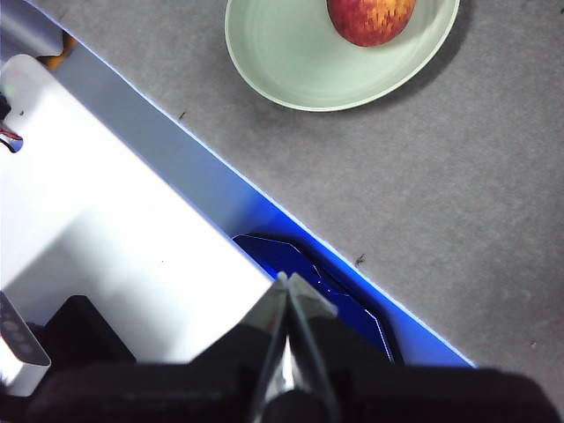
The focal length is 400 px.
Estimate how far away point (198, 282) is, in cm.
34.6
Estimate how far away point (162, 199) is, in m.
0.37
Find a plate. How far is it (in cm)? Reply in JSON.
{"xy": [308, 62], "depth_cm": 36.1}
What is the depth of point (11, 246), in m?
0.41
